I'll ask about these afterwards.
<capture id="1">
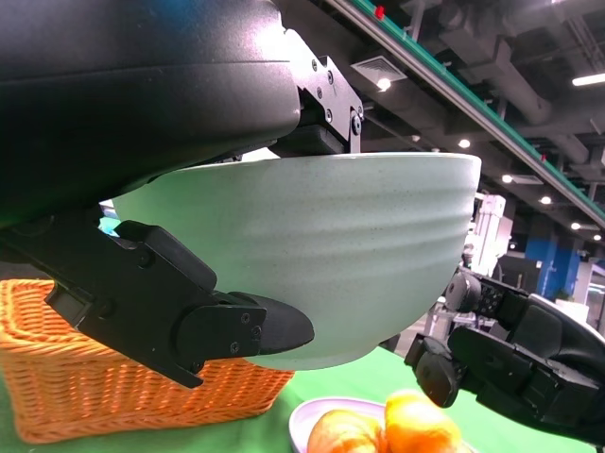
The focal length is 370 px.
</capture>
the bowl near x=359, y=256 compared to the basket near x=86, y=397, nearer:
the bowl
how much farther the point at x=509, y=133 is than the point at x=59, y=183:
484.3 cm
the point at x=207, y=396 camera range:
34.2 cm
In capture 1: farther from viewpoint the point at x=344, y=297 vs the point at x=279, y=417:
the point at x=279, y=417
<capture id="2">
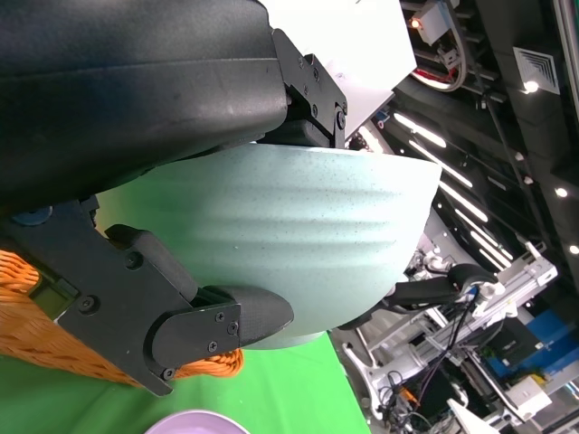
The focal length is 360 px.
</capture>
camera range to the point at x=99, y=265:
8.4 cm
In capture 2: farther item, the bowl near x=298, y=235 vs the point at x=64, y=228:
the bowl near x=298, y=235
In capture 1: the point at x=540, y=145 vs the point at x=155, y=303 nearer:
the point at x=155, y=303
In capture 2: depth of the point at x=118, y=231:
9.9 cm
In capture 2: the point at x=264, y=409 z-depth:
42.9 cm
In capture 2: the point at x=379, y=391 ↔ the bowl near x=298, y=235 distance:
277.5 cm
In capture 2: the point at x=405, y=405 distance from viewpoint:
251.6 cm
